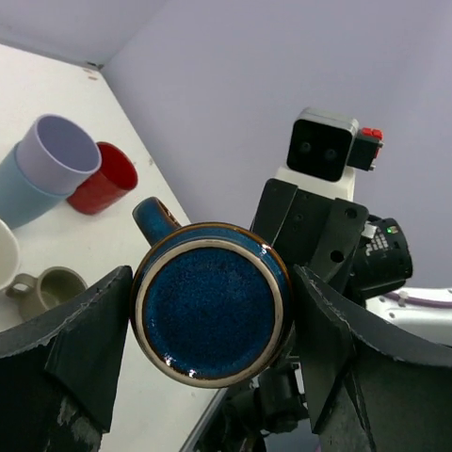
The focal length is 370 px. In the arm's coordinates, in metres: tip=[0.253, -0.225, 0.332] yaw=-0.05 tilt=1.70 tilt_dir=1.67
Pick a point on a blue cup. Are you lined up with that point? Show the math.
Blue cup: pixel (211, 319)
Going straight down, the gripper lands at: (210, 289)
Offset right in the picture ~ -0.006 m
Offset up in the picture ~ -0.022 m
Picture right, in the arm's axes = (cos(yaw), sin(yaw)) = (cos(-0.05), sin(-0.05)) = (0.999, -0.050)
Picture up, in the arm's axes = (-sin(yaw), cos(yaw)) = (0.050, 0.999)
Move = offset right * picture right + offset up * picture up = -0.006 * (0.999, -0.050) + (-0.022) * (0.050, 0.999) = (-0.007, -0.022) m
Goal = tip + move = (0.253, -0.225) + (-0.007, -0.022) = (0.246, -0.247) m
Distance to move = sqrt((-0.007)**2 + (-0.022)**2) = 0.023 m
Lined up (within 0.02 m)? 0.023 >= 0.02, so no
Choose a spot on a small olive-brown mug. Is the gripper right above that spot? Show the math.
Small olive-brown mug: pixel (58, 284)
Going straight down, the gripper lands at: (210, 289)
Offset right in the picture ~ 0.034 m (measured parallel to the ground, though from here the point appears left of the landing spot)
Offset up in the picture ~ 0.212 m
Picture right, in the arm's axes = (cos(yaw), sin(yaw)) = (cos(-0.05), sin(-0.05)) = (0.999, -0.050)
Picture up, in the arm's axes = (-sin(yaw), cos(yaw)) = (0.050, 0.999)
Move = offset right * picture right + offset up * picture up = 0.034 * (0.999, -0.050) + 0.212 * (0.050, 0.999) = (0.045, 0.210) m
Goal = tip + move = (0.253, -0.225) + (0.045, 0.210) = (0.298, -0.015) m
Distance to move = sqrt(0.045**2 + 0.210**2) = 0.215 m
Lined up (within 0.02 m)? 0.215 >= 0.02, so no
